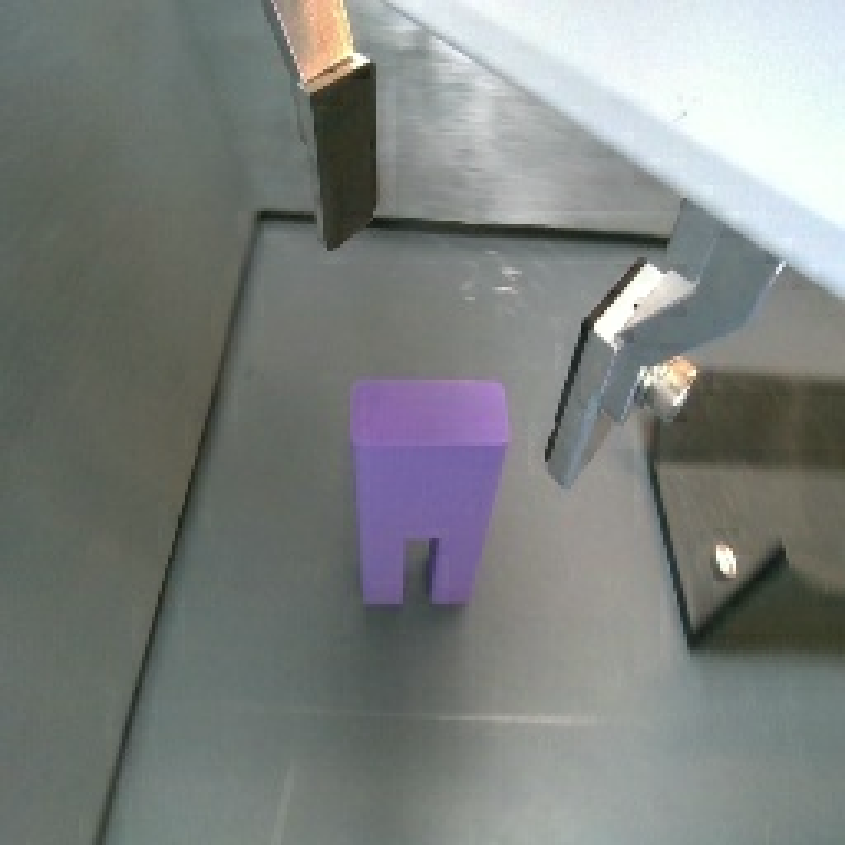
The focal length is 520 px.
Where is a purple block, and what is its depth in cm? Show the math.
Position in the image: (430, 457)
Endpoints: (358, 491), (496, 491)
Apparent size = 496 - 358 = 138 px
Physical size: about 5.0 cm
Distance = focal length * physical size / apparent size = 520 * 5.0 / 138 = 18.8 cm
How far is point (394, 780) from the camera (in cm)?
21.4
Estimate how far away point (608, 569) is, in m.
0.260
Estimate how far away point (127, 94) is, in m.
0.295
